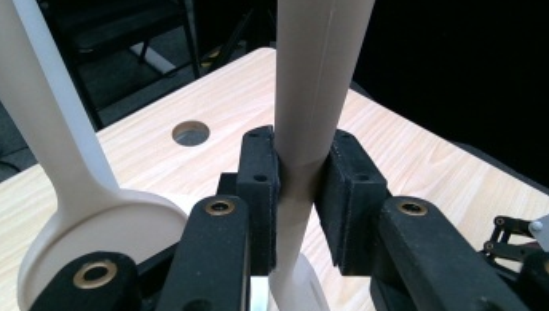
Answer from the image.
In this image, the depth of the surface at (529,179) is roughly 1.23m.
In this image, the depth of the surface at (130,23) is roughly 1.08m.
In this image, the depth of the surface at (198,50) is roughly 1.68m.
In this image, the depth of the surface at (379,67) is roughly 1.44m.
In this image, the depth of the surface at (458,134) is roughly 1.33m.
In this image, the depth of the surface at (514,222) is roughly 0.27m.
